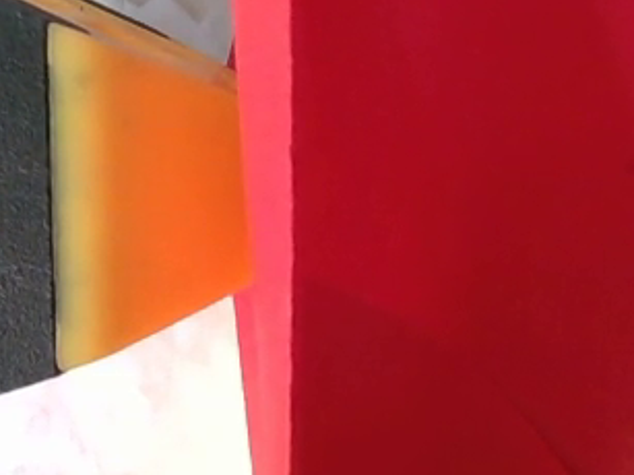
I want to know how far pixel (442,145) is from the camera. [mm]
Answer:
91 mm
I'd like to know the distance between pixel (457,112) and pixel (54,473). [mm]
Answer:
156 mm
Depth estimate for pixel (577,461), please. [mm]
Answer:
78 mm
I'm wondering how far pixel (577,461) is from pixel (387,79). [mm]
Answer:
46 mm
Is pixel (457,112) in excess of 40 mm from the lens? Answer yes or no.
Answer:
yes
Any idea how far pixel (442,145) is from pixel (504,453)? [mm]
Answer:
34 mm
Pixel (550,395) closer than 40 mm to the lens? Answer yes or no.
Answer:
no
